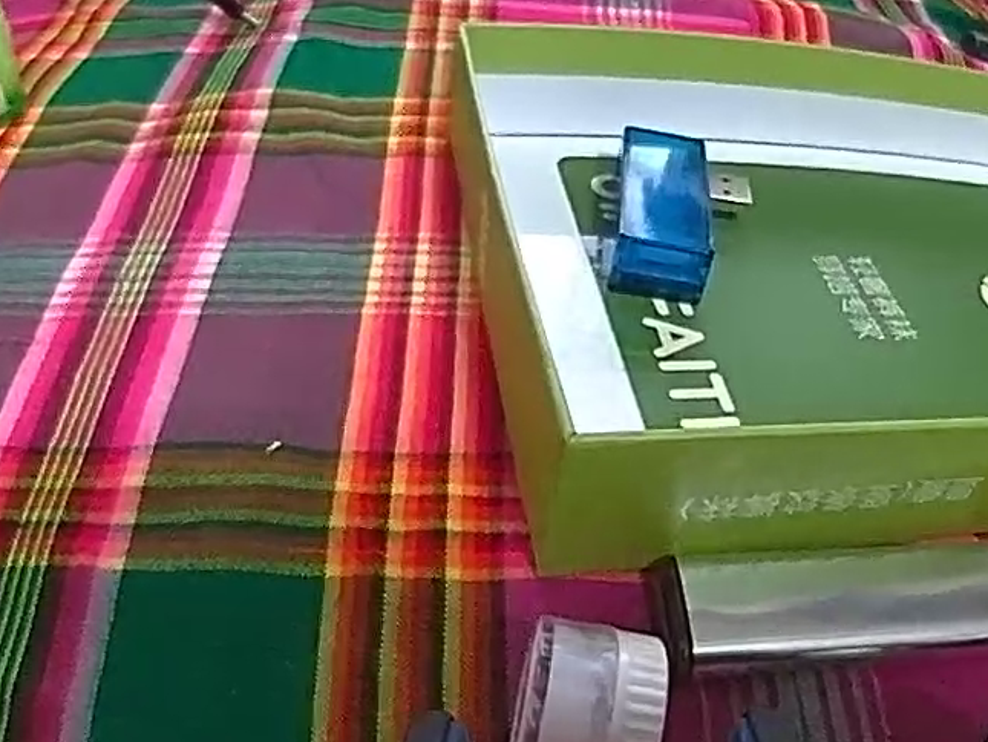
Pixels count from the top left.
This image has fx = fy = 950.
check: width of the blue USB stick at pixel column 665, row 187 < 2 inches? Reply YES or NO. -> YES
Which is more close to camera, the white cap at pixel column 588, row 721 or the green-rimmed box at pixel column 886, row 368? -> the white cap
